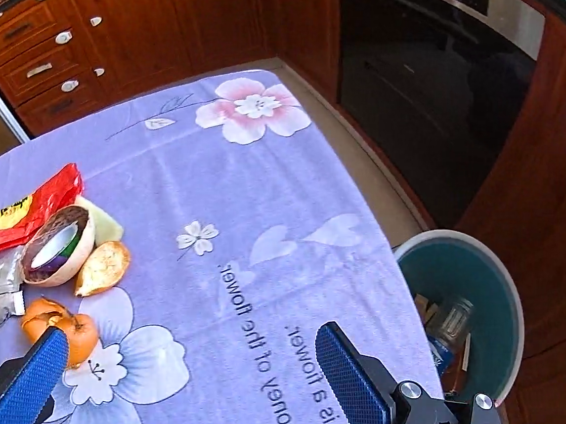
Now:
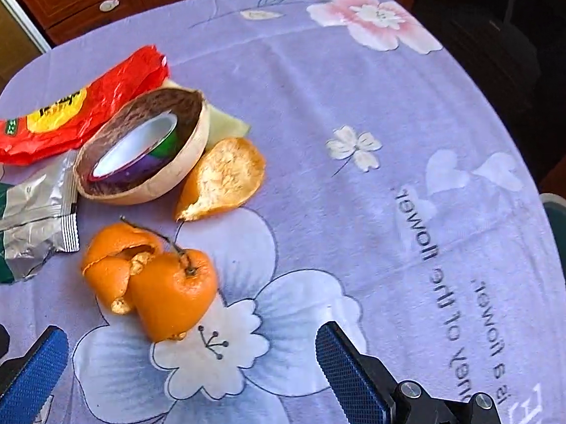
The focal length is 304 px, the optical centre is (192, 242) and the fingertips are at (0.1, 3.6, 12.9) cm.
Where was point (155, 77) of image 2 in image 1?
[72, 193]
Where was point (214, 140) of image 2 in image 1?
[101, 242]
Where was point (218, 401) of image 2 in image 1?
[99, 405]
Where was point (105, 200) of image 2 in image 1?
[36, 284]
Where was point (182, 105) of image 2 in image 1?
[82, 218]
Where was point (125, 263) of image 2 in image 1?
[44, 322]
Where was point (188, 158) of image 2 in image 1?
[77, 259]
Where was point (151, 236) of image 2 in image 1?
[57, 306]
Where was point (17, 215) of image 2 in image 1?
out of view
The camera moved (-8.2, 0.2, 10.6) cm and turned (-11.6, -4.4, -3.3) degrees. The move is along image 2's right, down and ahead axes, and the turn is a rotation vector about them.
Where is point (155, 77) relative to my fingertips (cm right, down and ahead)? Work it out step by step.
Same point in image 1: (72, 193)
Lens distortion: too large to triangulate
Depth ≈ 22.7 cm
Right of the camera ≈ -3.1 cm
Down from the camera ≈ -13.9 cm
From the fingertips = (right, down, depth) − fingertips = (-3.1, -13.9, 22.7) − (0.1, 3.6, 12.9) = (-3.2, -17.5, 9.8) cm
Would closing now pinch that exact spot? no
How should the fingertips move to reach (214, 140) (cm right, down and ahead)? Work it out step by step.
Same point in image 1: (101, 242)
Lens distortion: small
With the camera's turn undone = (101, 242) rotated by (11.6, 4.4, 3.3) degrees = (126, 176)
Shift in x = 126 − 214 = -88 px
Pixels from centre = 126 − 192 = -66 px
Depth = (focal length × move right − pixels from centre × move ahead) / shift = (304 × (-8.2) − (-66) × 10.6) / (-88) = (-2492.8 − (-699.6)) / (-88) = -1793.2 / (-88) = 20.4 cm
Right of the camera ≈ 1.5 cm
Down from the camera ≈ -7.1 cm
From the fingertips = (right, down, depth) − fingertips = (1.5, -7.1, 20.4) − (0.1, 3.6, 12.9) = (1.4, -10.7, 7.5) cm
Would closing now pinch that exact spot? no
